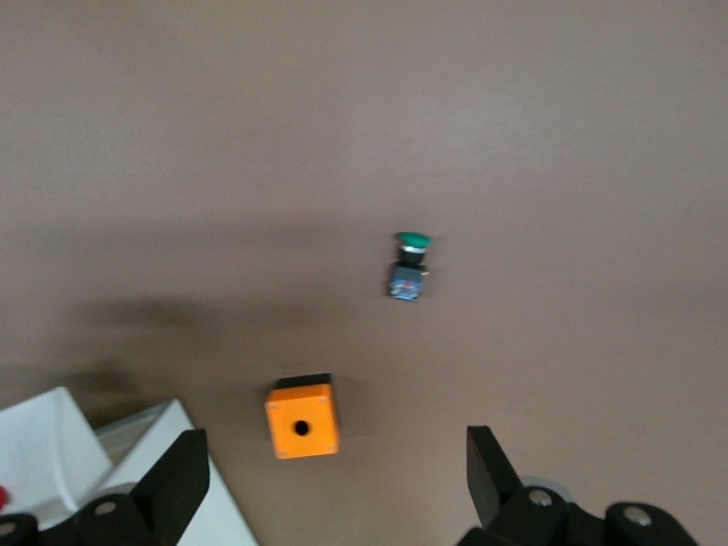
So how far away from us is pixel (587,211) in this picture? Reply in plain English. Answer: 524 mm.
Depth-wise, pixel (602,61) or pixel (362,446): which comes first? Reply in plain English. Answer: Pixel (602,61) is nearer the lens.
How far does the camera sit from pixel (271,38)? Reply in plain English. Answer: It's 488 mm away.
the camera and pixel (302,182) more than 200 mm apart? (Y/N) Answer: Y.
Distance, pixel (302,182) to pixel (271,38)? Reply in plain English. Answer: It's about 162 mm.
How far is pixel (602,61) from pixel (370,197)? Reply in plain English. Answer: Estimated: 299 mm.
